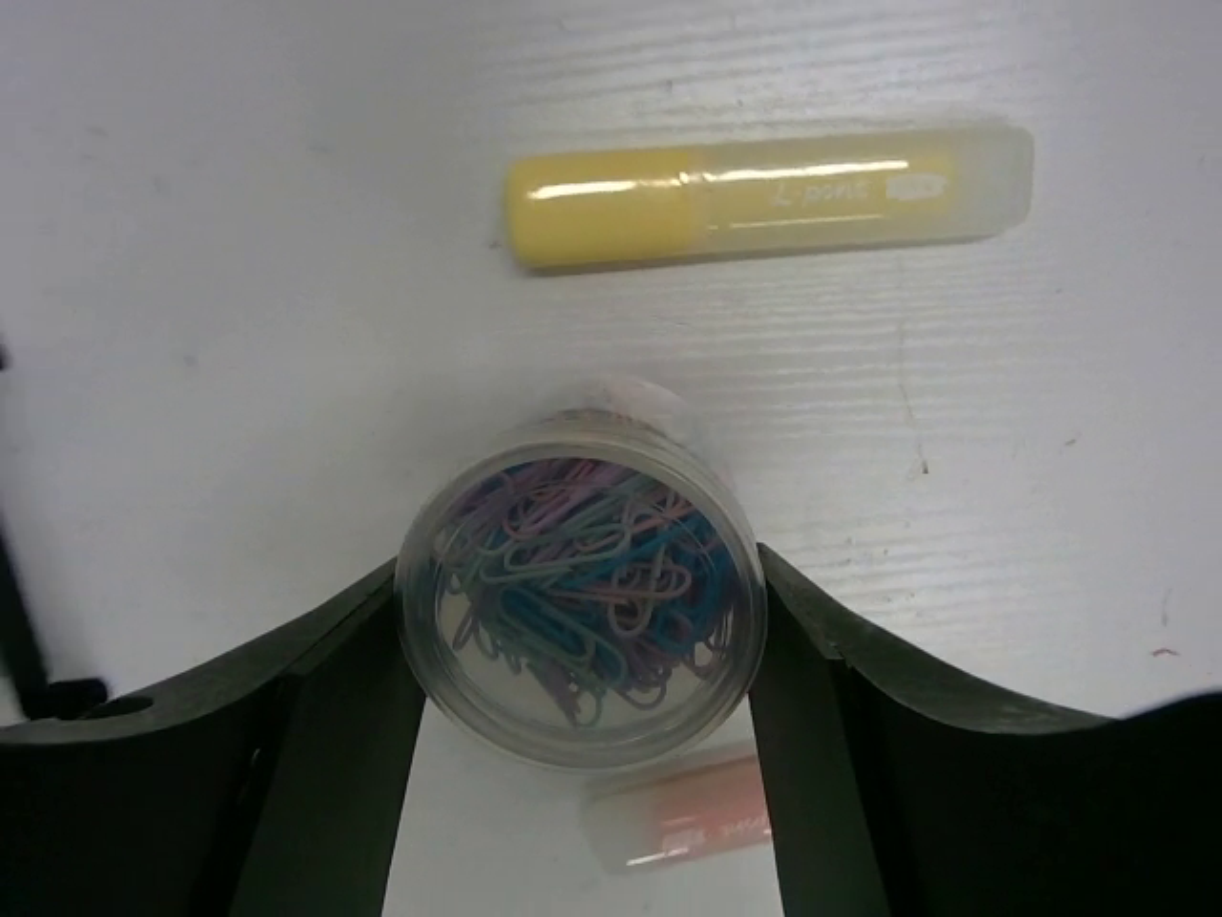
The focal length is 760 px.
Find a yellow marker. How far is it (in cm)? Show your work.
Pixel: (957, 182)
Opposite edges: (506, 214), (1030, 177)
Span in pixels = sqrt((1030 - 506)^2 + (214 - 177)^2) = 525 px
Physical span: about 11.9 cm
Depth = focal length * physical span / span in pixels = 760 * 11.9 / 525 = 17.2 cm
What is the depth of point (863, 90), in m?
0.17
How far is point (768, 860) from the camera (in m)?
0.23
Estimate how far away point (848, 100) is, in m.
0.17
